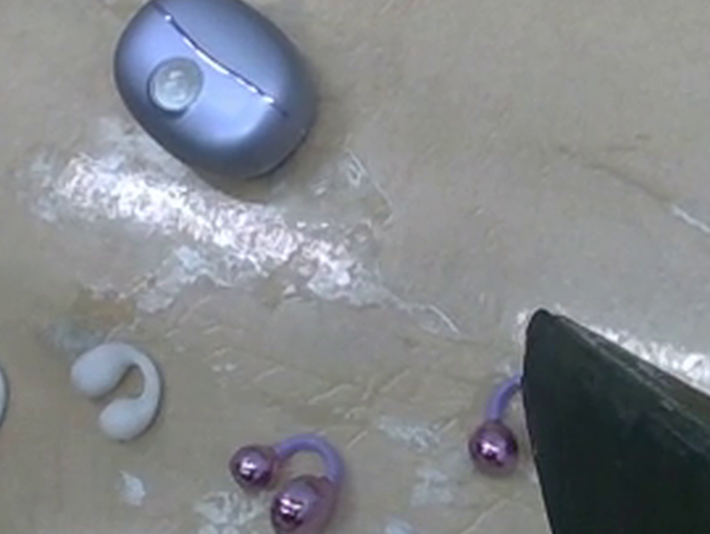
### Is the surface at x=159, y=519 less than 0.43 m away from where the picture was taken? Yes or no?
yes

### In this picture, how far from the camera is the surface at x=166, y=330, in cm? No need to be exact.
30

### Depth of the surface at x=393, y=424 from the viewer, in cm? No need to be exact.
28

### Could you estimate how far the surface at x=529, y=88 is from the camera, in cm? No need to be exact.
29

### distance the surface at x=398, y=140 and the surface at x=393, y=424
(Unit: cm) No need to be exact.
8

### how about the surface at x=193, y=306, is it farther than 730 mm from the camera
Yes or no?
no

